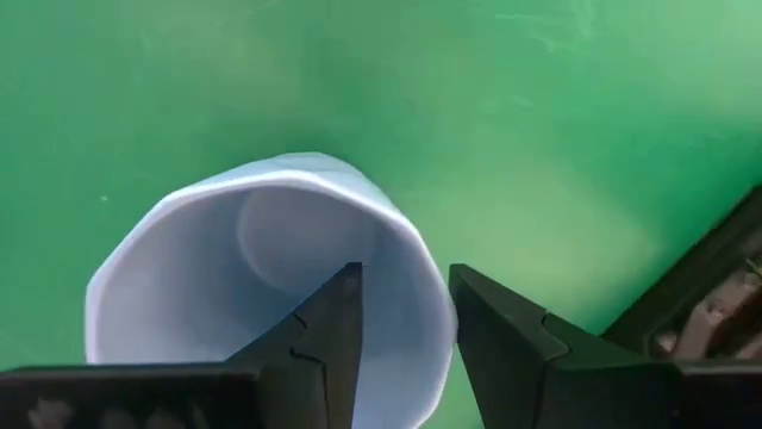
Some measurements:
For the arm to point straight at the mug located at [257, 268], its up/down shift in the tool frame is 20 millimeters down.
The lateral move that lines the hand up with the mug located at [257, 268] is 61 millimeters left.
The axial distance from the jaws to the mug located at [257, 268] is 44 millimeters.
